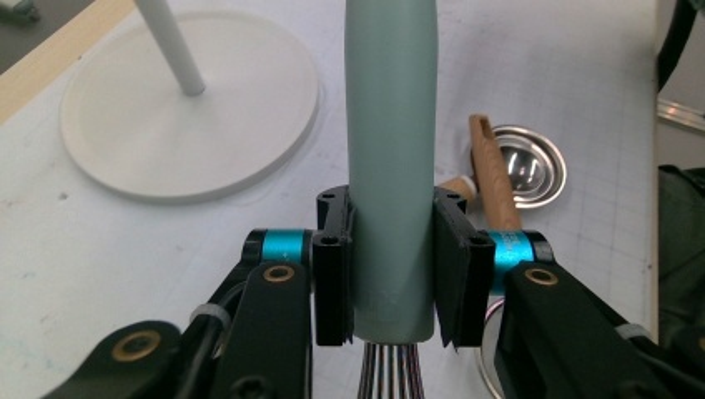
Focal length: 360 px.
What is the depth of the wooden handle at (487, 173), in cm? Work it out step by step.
Real size ≈ 2.2 cm
Opposite edges: (475, 177), (506, 169)
Size in pixels = √((506 - 475)² + (177 - 169)²) = 32 px
Depth = focal length · real size / size in pixels = 360 · 2.2 / 32 = 24.8 cm
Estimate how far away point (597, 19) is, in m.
0.385
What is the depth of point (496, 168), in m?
0.253
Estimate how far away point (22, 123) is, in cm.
29.2
